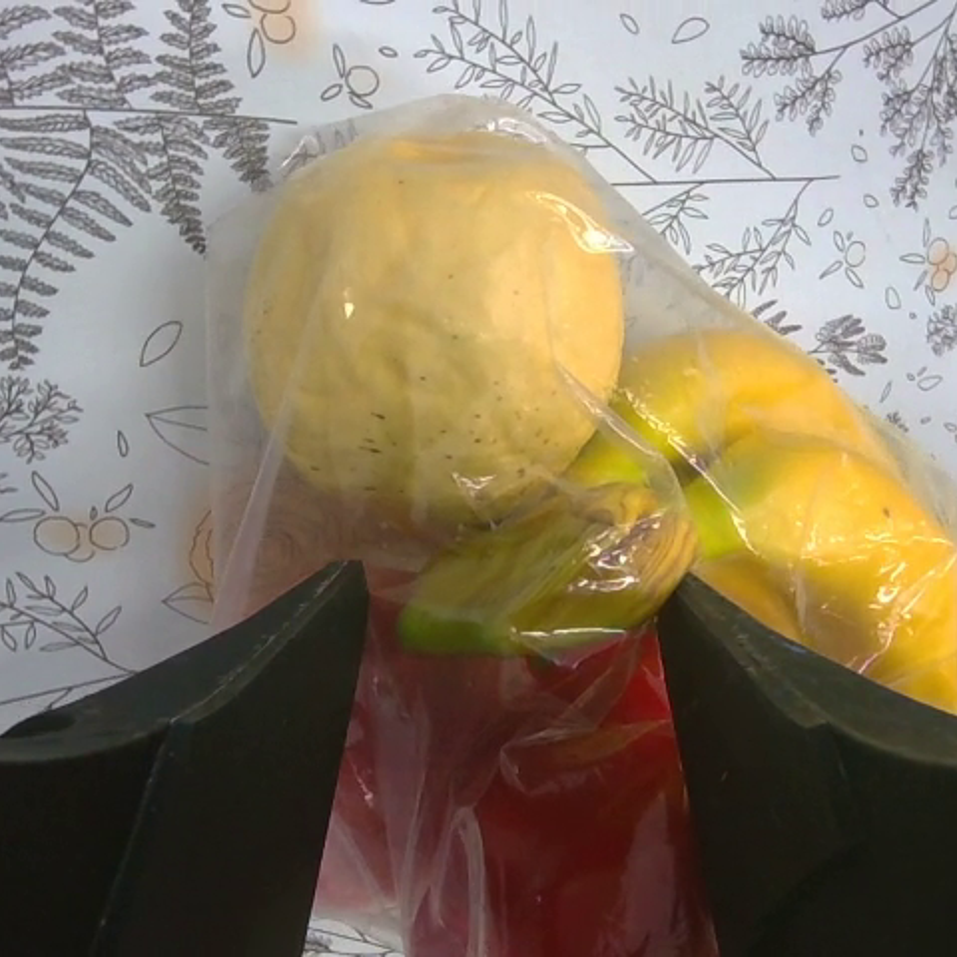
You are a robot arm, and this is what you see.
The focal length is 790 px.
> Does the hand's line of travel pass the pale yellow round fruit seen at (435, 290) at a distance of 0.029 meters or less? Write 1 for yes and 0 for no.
0
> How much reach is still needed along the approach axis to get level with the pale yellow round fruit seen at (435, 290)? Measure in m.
That'd be 0.027 meters.
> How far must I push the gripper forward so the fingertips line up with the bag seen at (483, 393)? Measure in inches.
0.6 inches in the pointing direction.
